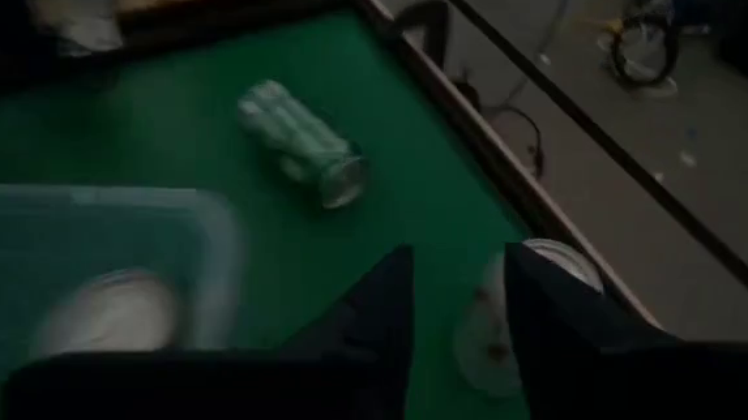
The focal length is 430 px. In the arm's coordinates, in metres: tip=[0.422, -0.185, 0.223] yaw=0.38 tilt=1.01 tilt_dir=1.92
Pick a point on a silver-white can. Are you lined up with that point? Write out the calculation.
Silver-white can: pixel (481, 341)
Where the gripper would land, going straight down: (406, 416)
Gap right in the picture ≈ 0.041 m
Gap up in the picture ≈ 0.029 m
Picture right, in the arm's axes = (cos(yaw), sin(yaw)) = (cos(0.38), sin(0.38)) = (0.929, 0.371)
Picture up, in the arm's axes = (-sin(yaw), cos(yaw)) = (-0.371, 0.929)
Move = gap right × picture right + gap up × picture up = 0.041 × (0.929, 0.371) + 0.029 × (-0.371, 0.929) = (0.027, 0.042) m
New position = tip + move = (0.422, -0.185) + (0.027, 0.042) = (0.449, -0.143) m
Length of the move = √(0.027² + 0.042²) = 0.050 m
Lined up (within 0.02 m)? 0.050 ≥ 0.02, so no
